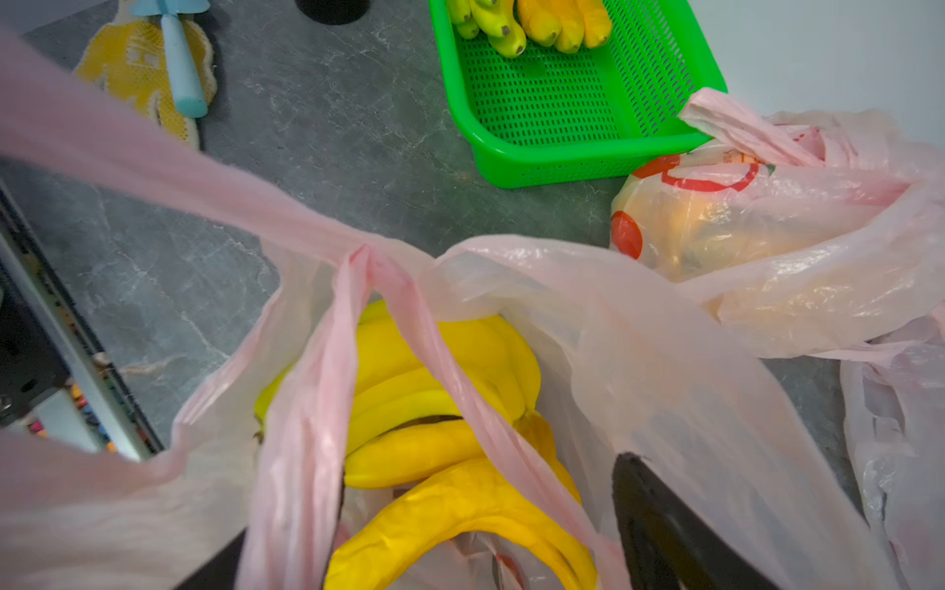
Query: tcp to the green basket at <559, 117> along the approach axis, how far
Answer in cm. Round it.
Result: 37 centimeters
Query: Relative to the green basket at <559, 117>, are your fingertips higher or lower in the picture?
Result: lower
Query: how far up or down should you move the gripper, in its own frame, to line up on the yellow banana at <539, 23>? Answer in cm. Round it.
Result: 17 centimeters up
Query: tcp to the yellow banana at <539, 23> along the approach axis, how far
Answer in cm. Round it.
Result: 39 centimeters
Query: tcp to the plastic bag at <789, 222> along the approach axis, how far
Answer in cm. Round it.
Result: 18 centimeters
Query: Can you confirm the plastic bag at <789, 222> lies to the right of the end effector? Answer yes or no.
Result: yes
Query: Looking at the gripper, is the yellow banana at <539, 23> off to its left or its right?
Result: right
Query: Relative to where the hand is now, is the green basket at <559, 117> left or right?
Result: right
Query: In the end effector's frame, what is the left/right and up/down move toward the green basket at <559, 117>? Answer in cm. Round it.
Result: 10 centimeters right, 8 centimeters up
